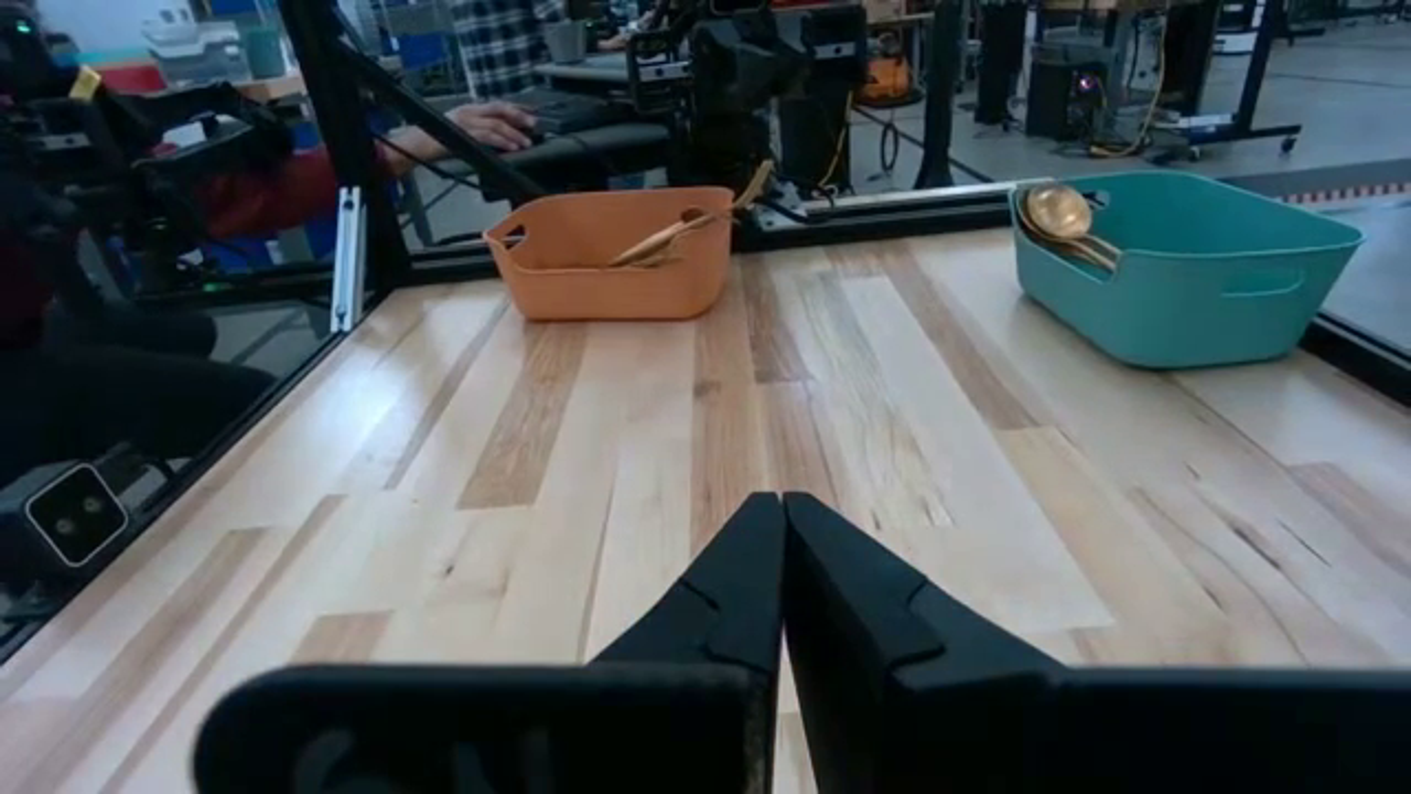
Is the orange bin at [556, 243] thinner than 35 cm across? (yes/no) Yes.
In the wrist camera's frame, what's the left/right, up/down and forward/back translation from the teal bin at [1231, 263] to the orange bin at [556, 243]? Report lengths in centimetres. Left: 45.0 cm, then up: 7.4 cm, then forward: 29.9 cm.
